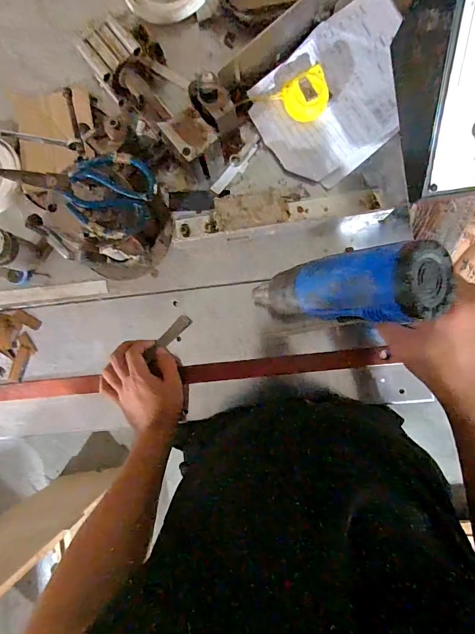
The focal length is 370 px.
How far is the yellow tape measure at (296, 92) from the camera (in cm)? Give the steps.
Opposite edges: (284, 110), (324, 73)
True size ≈ 8.7 cm
Size in pixels = sqrt((324 - 284)^2 + (110 - 73)^2) = 54 px
Depth = focal length * true size / size in pixels = 370 * 8.7 / 54 = 59.6 cm
